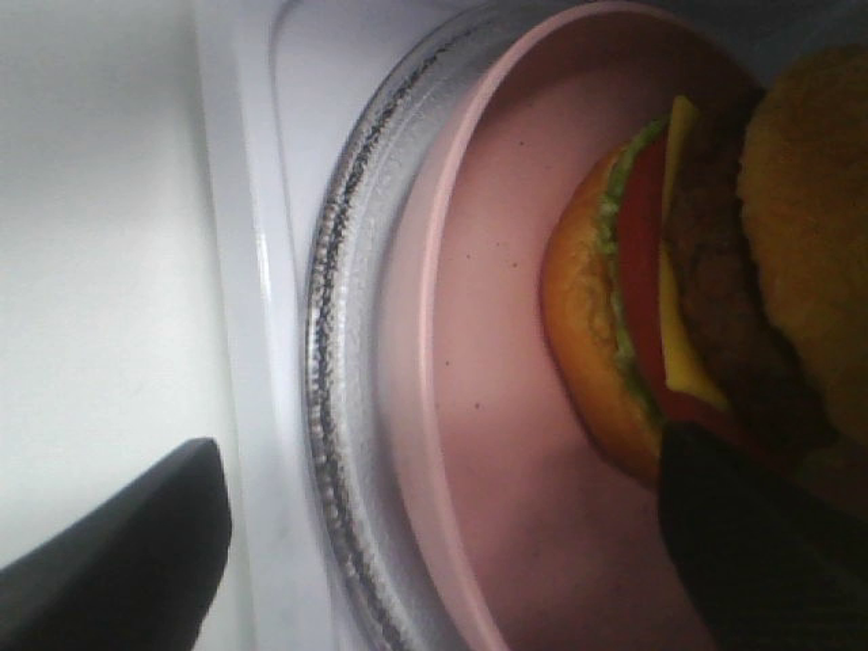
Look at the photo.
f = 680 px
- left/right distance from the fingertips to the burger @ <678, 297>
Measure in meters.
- 0.057 meters to the right
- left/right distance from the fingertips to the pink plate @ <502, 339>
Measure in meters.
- 0.019 meters to the right
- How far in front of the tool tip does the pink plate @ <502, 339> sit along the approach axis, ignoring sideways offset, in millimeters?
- 60 millimeters
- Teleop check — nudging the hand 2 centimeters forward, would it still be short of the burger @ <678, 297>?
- yes
